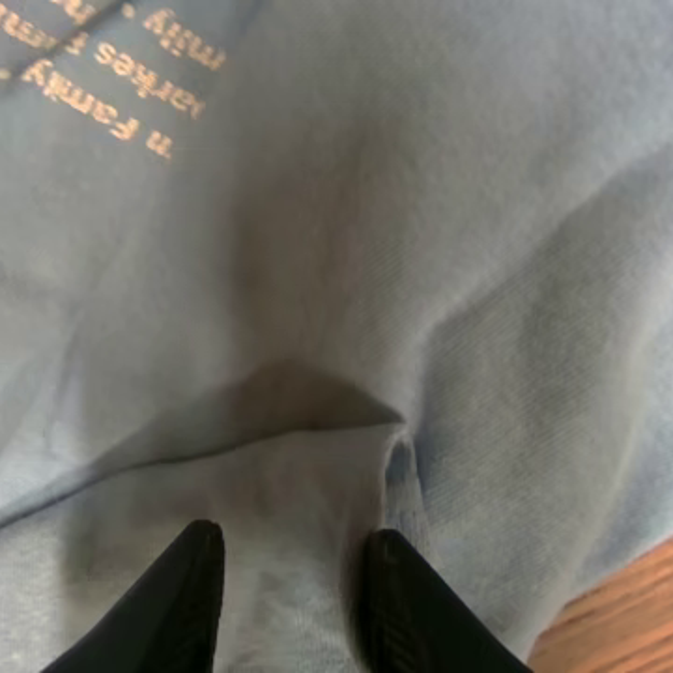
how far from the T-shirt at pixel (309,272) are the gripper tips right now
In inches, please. 1.8 in from the fingertips.
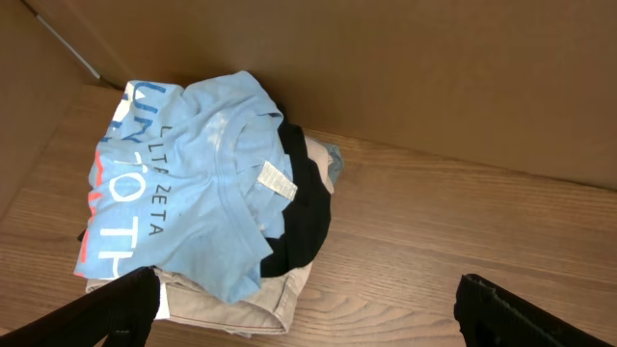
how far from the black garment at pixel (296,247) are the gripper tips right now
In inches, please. 10.5 in from the fingertips.
